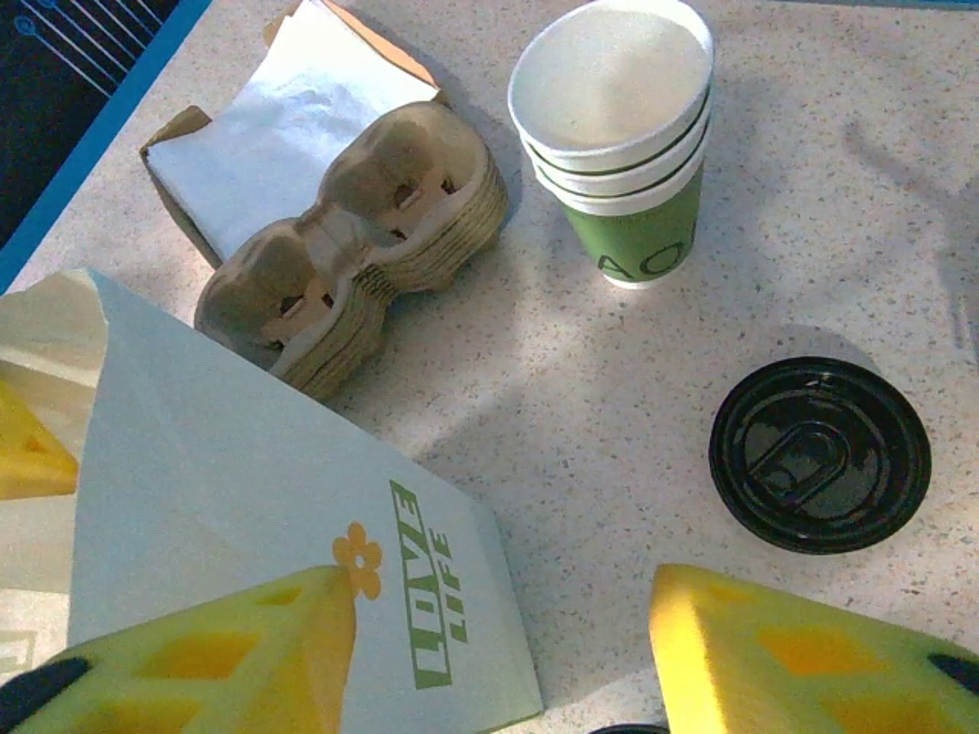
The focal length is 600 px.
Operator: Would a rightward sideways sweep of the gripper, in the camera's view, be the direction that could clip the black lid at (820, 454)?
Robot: Yes
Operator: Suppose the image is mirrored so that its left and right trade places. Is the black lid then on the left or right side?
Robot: Left
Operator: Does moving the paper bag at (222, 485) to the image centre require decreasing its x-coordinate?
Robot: No
